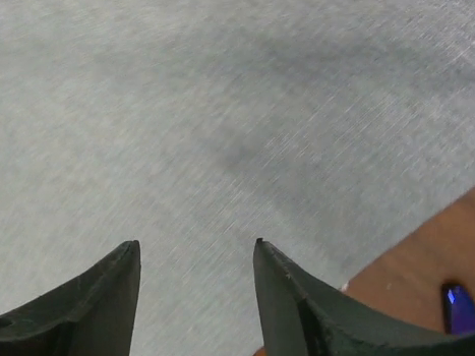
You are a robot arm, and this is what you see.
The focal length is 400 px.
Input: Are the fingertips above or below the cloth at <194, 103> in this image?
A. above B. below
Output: B
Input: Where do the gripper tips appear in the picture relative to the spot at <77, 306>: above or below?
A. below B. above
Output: B
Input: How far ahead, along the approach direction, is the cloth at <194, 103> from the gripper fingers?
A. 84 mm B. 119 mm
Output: A
